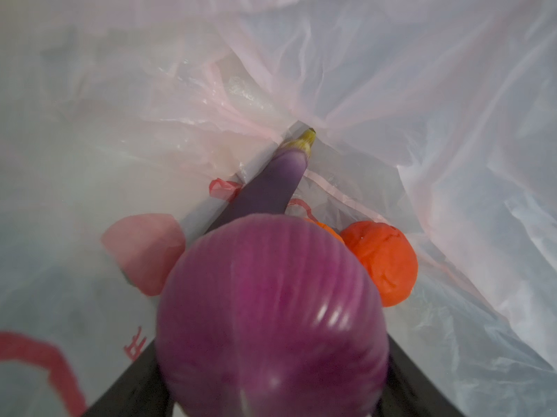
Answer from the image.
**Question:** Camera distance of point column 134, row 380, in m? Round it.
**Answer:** 0.06 m.

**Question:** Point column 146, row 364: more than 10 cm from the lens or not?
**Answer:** No.

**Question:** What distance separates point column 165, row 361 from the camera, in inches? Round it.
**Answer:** 3 in.

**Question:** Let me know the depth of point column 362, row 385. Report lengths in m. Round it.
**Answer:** 0.06 m.

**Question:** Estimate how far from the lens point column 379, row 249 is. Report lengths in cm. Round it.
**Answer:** 21 cm.

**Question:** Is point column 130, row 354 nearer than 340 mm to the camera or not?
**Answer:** Yes.

